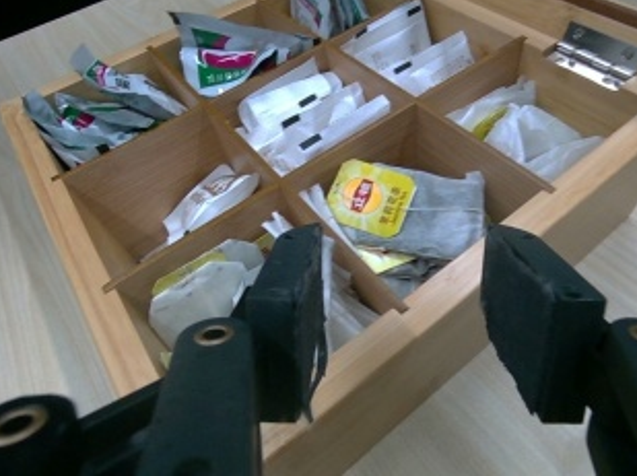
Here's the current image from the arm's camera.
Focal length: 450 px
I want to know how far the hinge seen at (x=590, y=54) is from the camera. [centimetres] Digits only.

20.4

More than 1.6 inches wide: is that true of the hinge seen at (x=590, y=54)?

no

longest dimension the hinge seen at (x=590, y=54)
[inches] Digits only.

1.4

